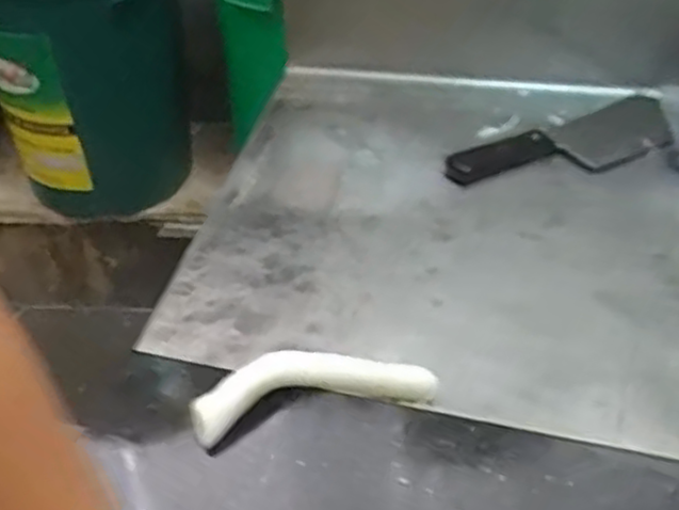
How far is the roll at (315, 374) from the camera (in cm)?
56.3
